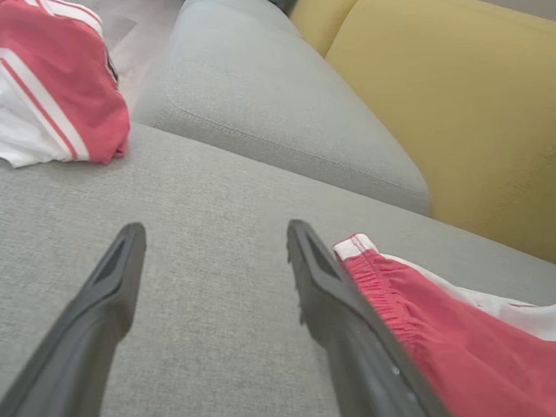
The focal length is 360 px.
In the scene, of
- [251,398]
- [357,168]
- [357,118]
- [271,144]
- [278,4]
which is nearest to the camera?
[251,398]

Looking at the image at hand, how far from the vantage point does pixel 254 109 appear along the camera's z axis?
60.1 cm

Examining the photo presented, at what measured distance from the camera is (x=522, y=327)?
31.5 cm

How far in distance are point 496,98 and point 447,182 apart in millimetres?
173

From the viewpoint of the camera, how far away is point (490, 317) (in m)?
0.290

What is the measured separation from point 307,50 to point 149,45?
3.096 ft

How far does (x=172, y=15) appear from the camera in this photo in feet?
8.231

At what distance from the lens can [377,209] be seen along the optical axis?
44.2 cm

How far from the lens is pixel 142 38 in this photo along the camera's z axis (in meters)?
1.804

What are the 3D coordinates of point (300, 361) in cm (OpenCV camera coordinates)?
(1.2, 8.8, 21.3)

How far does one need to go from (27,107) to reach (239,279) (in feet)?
0.634

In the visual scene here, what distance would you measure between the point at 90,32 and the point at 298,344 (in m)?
0.258

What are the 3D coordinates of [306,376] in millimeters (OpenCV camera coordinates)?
(15, 95, 208)

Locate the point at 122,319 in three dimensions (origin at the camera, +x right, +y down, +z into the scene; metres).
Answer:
(-0.035, 0.025, 0.077)

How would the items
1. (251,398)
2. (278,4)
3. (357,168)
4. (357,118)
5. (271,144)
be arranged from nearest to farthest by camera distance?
(251,398) → (271,144) → (357,168) → (357,118) → (278,4)

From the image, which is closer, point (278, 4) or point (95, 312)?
point (95, 312)

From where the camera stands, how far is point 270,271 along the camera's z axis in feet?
0.853

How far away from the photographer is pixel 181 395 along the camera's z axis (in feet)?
0.550

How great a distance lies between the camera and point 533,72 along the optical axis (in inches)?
26.60

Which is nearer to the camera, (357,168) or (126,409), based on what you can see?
(126,409)

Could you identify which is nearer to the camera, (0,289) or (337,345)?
(337,345)

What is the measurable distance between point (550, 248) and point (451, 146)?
0.815 ft

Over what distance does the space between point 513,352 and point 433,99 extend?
71.2 cm
